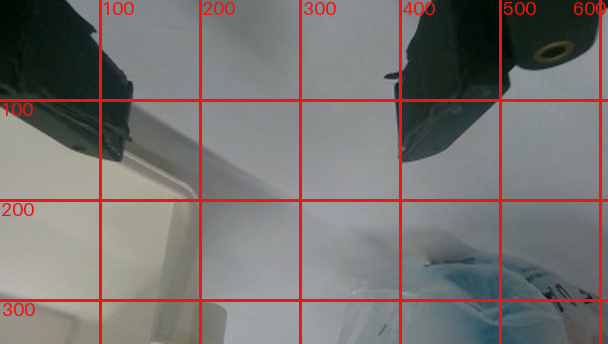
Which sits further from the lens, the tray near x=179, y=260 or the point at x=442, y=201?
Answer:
The point at x=442, y=201
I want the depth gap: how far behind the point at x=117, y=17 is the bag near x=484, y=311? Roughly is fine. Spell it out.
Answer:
Seven centimetres
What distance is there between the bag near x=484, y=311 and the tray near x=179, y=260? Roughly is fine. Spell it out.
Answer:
Sixteen centimetres
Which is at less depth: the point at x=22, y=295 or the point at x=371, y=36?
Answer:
The point at x=371, y=36
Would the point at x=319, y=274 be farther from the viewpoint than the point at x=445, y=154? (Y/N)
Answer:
Y
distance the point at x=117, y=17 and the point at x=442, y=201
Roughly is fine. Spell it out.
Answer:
Eighteen centimetres
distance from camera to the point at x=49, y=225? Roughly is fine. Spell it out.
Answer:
Twenty-one centimetres
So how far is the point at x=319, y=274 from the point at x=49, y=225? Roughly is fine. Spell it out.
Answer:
Seventeen centimetres
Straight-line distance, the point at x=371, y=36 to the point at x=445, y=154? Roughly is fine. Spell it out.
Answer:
Seven centimetres
